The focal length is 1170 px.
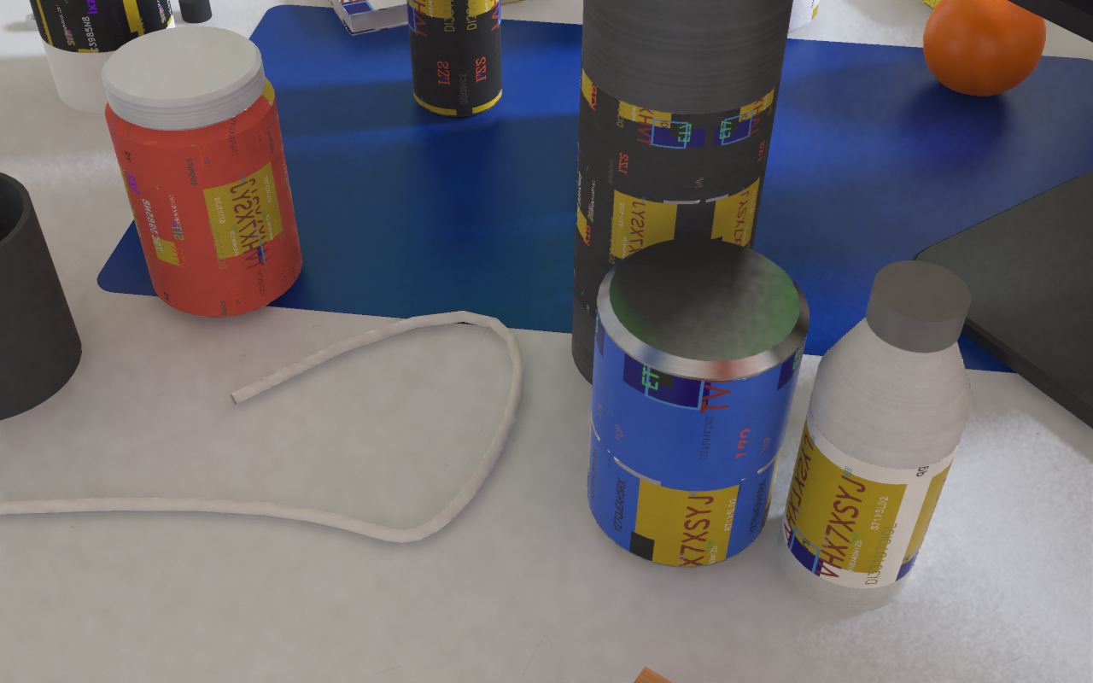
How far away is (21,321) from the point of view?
49.1 centimetres

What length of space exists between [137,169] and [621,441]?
0.24m

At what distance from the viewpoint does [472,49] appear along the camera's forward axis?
2.168 feet

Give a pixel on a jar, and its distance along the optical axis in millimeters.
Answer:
(203, 168), 498 millimeters

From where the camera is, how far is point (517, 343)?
1.778ft

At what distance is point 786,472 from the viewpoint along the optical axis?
0.49 m

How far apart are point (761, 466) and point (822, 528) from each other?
31 millimetres

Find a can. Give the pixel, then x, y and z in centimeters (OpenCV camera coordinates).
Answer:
(692,398), at (4.8, 1.9, 38.9)

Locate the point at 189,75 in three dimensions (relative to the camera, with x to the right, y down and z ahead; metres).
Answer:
(-0.150, -0.112, 0.493)

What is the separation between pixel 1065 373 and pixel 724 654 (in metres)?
0.22

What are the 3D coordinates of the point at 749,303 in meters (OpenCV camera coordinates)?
(0.070, -0.013, 0.404)

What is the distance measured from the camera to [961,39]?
680mm

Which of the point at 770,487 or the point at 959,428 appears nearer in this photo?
the point at 959,428

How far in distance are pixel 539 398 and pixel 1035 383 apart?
0.22 metres

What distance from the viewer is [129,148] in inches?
19.51

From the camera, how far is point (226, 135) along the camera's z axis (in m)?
0.49

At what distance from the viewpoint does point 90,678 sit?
418 millimetres

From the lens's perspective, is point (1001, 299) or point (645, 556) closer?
point (645, 556)

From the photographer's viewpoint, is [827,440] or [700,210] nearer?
[827,440]
